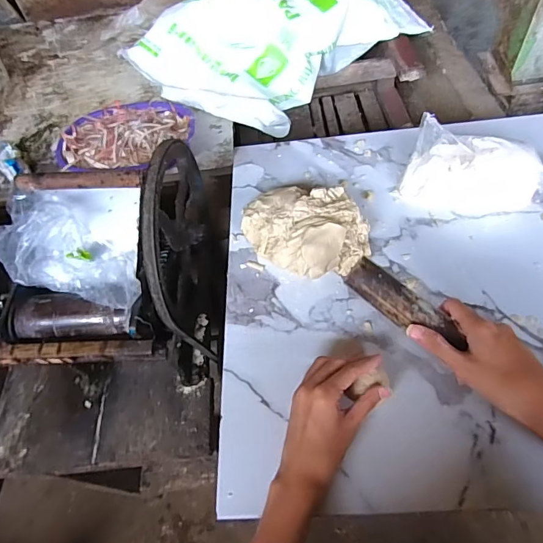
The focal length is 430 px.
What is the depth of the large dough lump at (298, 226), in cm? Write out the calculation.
Edge pixels: (240, 230), (369, 230)
Real size: about 16.5 cm
Size in the image = 369 - 240 = 129 px
Distance from the camera = focal length * real size / size in the image = 430 * 16.5 / 129 = 55.0 cm
